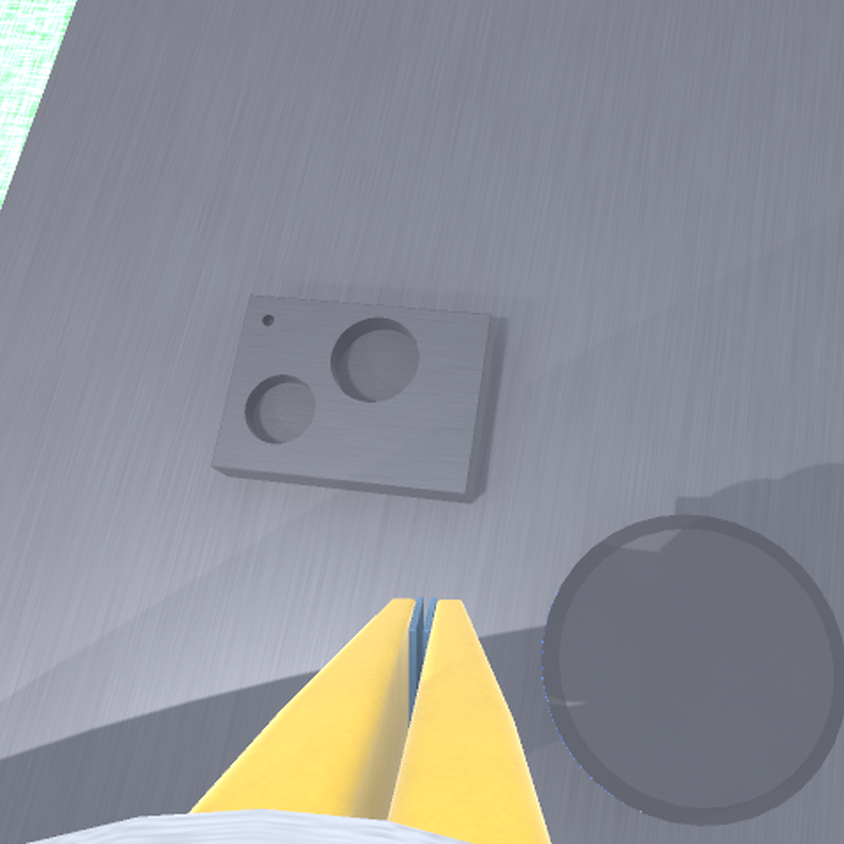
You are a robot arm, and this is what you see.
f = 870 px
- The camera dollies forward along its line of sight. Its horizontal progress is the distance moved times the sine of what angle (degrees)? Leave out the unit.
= 20
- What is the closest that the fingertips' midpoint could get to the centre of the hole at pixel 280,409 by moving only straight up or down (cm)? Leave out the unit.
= 13
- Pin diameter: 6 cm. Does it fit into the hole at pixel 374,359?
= no
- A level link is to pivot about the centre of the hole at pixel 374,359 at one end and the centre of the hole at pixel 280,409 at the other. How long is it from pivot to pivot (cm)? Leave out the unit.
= 4
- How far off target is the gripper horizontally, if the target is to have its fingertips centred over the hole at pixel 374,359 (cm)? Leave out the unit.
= 12
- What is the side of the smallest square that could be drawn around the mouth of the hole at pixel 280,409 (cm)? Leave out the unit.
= 3
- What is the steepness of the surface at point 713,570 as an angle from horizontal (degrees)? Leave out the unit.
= 0
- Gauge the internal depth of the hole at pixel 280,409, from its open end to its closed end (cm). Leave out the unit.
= 1
